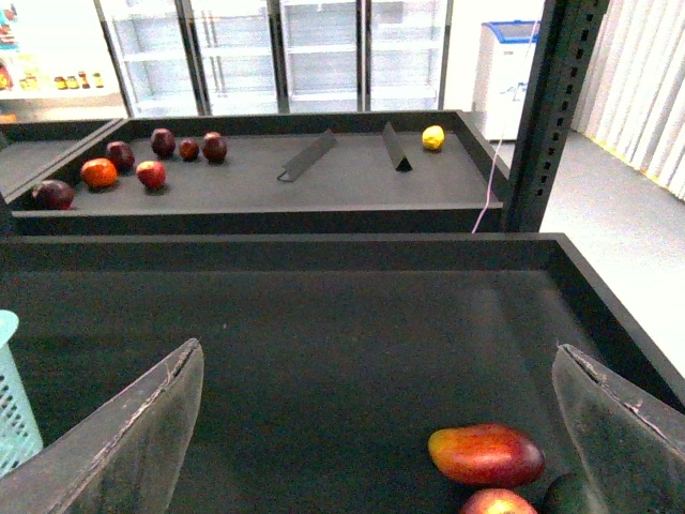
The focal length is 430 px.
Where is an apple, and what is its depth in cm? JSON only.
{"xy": [151, 171], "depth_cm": 115.8}
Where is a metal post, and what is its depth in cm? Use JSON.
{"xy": [569, 27], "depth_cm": 62.9}
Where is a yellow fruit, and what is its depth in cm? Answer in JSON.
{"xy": [434, 134], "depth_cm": 137.2}
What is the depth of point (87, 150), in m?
1.288
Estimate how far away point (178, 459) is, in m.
0.087
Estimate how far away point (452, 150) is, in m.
1.403
